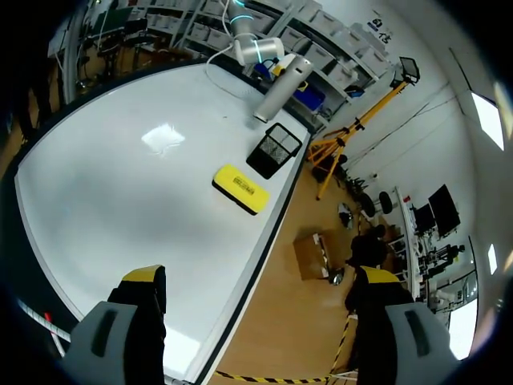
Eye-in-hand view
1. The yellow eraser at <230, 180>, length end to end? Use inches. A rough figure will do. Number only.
4
